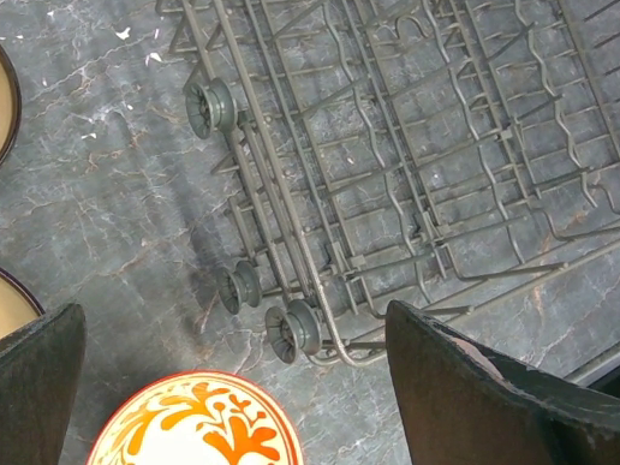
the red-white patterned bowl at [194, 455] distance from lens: 29 centimetres
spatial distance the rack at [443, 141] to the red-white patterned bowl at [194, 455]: 31 centimetres
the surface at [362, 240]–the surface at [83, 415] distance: 22 centimetres
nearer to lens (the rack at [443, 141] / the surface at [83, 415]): the surface at [83, 415]
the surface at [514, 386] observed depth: 9 centimetres
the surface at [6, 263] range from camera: 27 centimetres
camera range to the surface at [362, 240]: 39 centimetres
